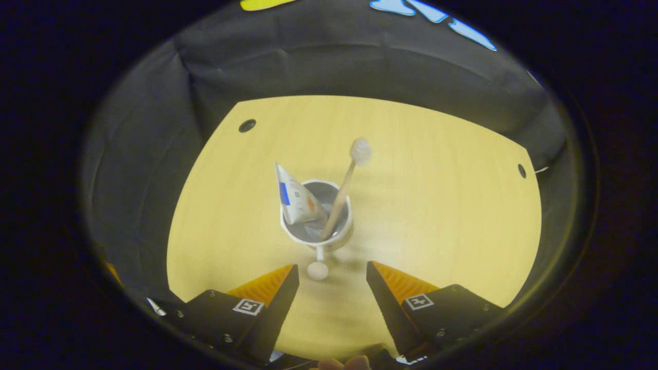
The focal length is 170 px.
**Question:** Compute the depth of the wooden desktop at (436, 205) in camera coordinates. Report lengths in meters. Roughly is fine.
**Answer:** Approximately 0.27 m.

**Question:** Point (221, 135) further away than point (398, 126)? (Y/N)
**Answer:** Y.

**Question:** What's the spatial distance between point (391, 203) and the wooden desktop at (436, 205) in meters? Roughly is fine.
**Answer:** Approximately 0.09 m.

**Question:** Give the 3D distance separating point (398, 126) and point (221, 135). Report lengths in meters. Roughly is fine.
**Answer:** Approximately 0.49 m.

